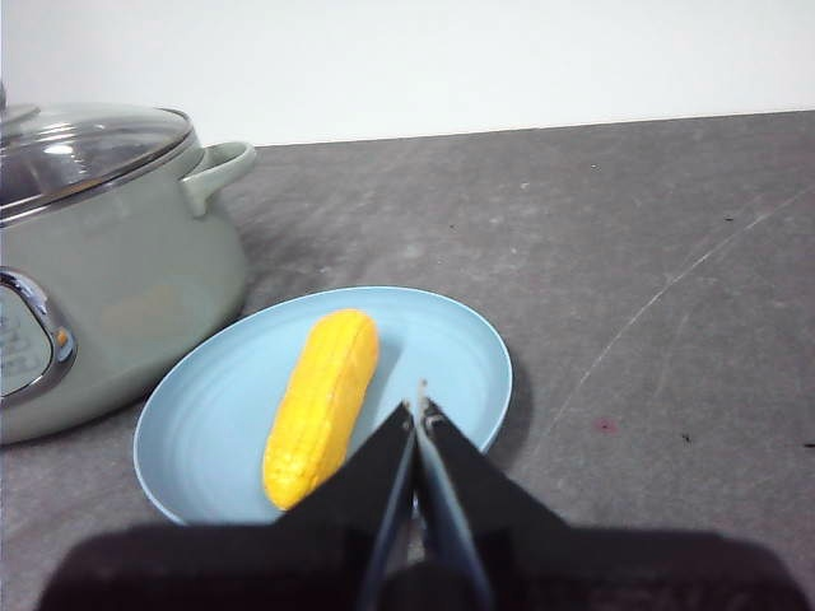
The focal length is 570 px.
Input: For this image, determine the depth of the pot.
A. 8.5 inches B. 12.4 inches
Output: B. 12.4 inches
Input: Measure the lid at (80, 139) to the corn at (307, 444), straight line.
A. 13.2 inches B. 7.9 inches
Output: A. 13.2 inches
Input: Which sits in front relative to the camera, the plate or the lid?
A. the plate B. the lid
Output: A. the plate
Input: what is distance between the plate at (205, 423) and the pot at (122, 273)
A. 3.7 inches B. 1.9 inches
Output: A. 3.7 inches
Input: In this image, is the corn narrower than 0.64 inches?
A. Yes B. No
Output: B. No
